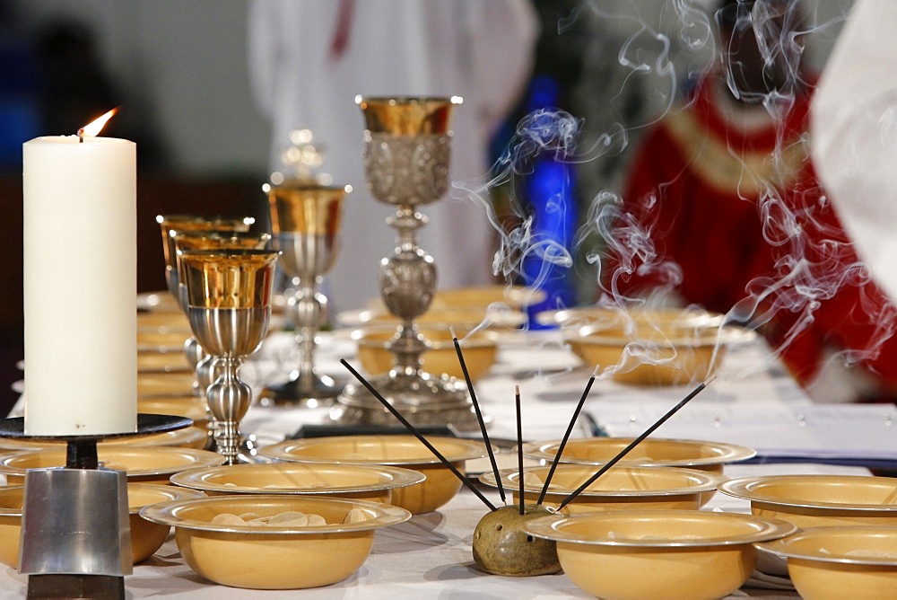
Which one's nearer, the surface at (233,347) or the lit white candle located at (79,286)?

The lit white candle located at (79,286), by the look of it.

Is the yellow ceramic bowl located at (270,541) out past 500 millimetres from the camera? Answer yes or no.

Yes.

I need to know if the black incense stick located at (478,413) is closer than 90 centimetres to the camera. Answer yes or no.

No.

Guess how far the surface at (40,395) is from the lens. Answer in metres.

I'd estimate 1.168 metres.

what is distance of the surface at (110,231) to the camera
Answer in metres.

About 1.174 metres.

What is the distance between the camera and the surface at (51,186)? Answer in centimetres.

The depth is 116.3 centimetres.

